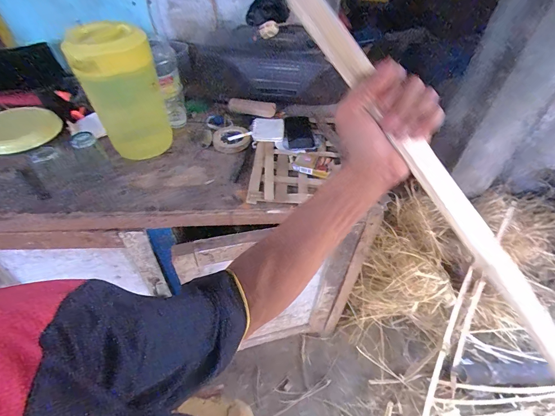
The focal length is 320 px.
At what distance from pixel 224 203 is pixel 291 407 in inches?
33.93

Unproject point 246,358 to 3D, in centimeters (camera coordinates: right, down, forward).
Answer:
(-11.3, 55.8, 117.9)

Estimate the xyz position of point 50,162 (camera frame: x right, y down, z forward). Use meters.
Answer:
(-0.459, -0.093, 0.648)

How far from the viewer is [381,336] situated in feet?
4.105

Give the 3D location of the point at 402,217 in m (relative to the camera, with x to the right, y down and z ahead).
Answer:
(0.533, 0.040, 1.331)

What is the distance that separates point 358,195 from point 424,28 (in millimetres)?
1012

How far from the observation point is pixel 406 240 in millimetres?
1223

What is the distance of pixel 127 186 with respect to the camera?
699 millimetres

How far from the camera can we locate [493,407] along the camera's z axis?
1.097 meters

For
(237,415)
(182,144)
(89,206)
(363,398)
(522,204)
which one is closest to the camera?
(89,206)

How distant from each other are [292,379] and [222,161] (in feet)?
2.869

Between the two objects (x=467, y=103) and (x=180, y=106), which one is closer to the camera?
(x=180, y=106)

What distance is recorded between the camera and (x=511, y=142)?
3.708 feet

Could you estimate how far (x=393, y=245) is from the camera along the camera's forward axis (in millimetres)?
1209

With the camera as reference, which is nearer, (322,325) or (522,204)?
(322,325)

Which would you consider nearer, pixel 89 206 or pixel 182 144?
pixel 89 206

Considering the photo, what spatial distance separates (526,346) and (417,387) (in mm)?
465

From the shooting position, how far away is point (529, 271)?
127.9cm

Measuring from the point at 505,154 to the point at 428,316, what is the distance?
0.689 meters

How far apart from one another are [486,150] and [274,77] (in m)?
0.838

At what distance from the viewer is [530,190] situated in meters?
1.525

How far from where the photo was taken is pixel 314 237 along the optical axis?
1.001ft

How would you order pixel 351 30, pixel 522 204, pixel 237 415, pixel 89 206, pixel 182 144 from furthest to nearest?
pixel 522 204 → pixel 351 30 → pixel 237 415 → pixel 182 144 → pixel 89 206
